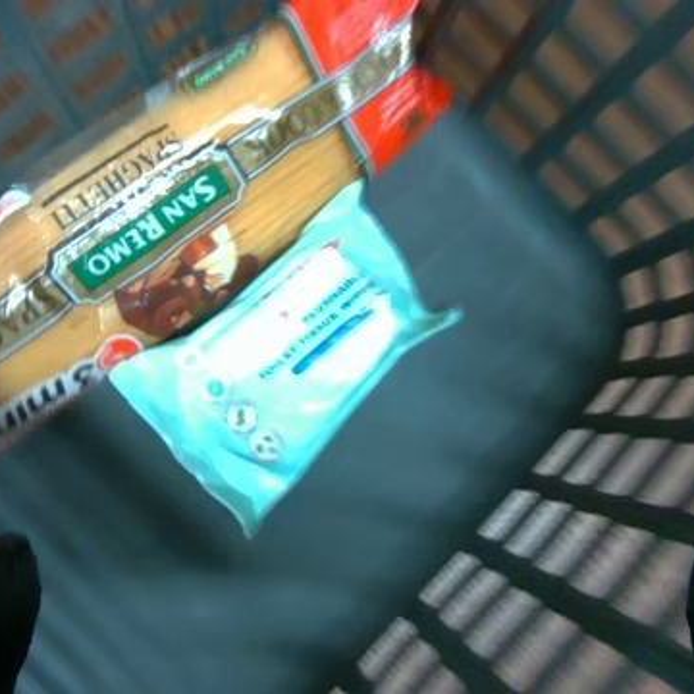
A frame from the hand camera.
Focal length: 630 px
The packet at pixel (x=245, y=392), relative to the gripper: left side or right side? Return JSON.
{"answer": "left"}
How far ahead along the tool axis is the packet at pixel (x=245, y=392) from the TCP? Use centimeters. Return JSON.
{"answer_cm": 15.1}
